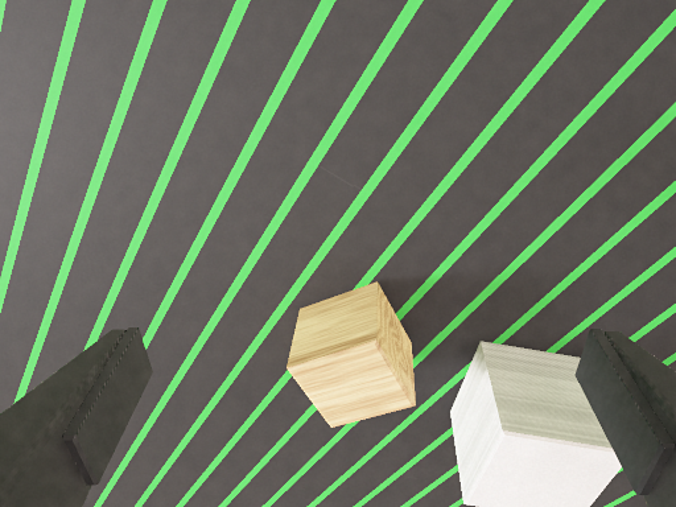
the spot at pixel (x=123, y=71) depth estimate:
13.4 cm
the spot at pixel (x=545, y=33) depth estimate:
12.0 cm
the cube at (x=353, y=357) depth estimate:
14.4 cm
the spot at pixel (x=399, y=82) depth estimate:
12.9 cm
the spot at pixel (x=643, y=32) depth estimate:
11.9 cm
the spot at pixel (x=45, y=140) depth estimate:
14.7 cm
